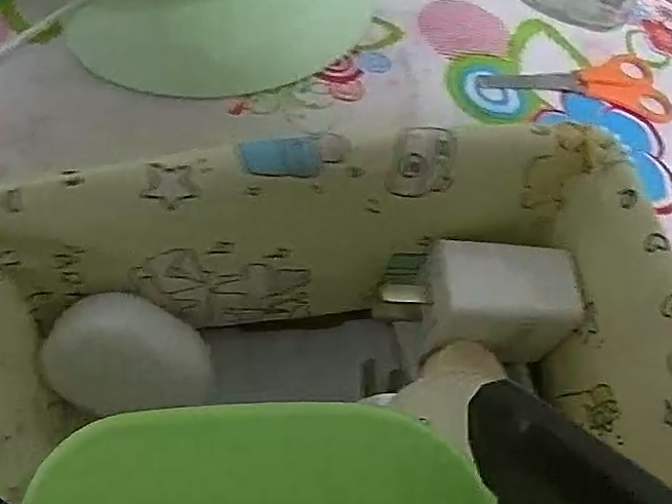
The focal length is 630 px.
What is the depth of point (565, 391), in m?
0.19
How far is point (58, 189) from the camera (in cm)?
15.3
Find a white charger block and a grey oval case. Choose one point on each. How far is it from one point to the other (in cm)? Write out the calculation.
White charger block: at (503, 286), depth ≈ 17.6 cm
Grey oval case: at (127, 354), depth ≈ 18.4 cm
Offset across the image ≈ 11.3 cm
Depth offset = 18.4 - 17.6 = 0.8 cm
Distance = √(offset across the image² + depth offset²) = √(11.3² + 0.8²) = 11.3 cm
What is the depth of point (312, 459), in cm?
10.9
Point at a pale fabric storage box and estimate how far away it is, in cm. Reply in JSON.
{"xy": [251, 188], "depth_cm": 15.9}
